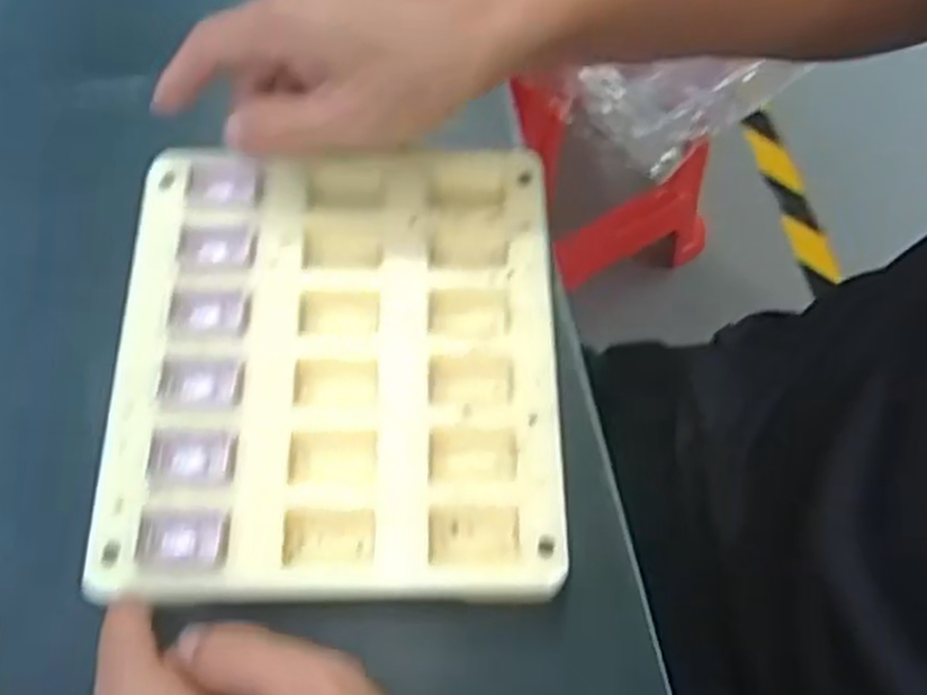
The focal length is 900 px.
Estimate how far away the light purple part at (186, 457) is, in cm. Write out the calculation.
Edges: (149, 456), (235, 459)
True size ≈ 3.3 cm
Size in the image = √((235 − 149)² + (459 − 456)²) = 86 px
Depth = focal length × true size ÷ size in the image = 900 × 3.3 ÷ 86 = 34.5 cm
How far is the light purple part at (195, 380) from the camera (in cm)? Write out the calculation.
Edges: (159, 382), (243, 382)
True size ≈ 3.4 cm
Size in the image = 243 − 159 = 84 px
Depth = focal length × true size ÷ size in the image = 900 × 3.4 ÷ 84 = 36.4 cm
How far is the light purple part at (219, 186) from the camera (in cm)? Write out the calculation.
Edges: (188, 183), (258, 183)
True size ≈ 3.1 cm
Size in the image = 258 − 188 = 70 px
Depth = focal length × true size ÷ size in the image = 900 × 3.1 ÷ 70 = 39.9 cm
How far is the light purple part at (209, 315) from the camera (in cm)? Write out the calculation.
Edges: (169, 311), (248, 313)
True size ≈ 3.3 cm
Size in the image = √((248 − 169)² + (313 − 311)²) = 79 px
Depth = focal length × true size ÷ size in the image = 900 × 3.3 ÷ 79 = 37.6 cm
